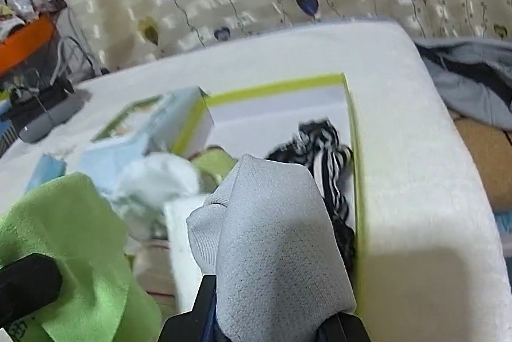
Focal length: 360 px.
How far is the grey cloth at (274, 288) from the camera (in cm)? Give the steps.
Real size ≈ 4.0 cm
Edges: (216, 296), (349, 279)
Size in pixels = √((349 - 216)² + (296 - 279)²) = 134 px
Depth = focal length × real size / size in pixels = 360 × 4.0 / 134 = 10.7 cm
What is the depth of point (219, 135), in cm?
36.2
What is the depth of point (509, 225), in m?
0.524
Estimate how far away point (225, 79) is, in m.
0.466
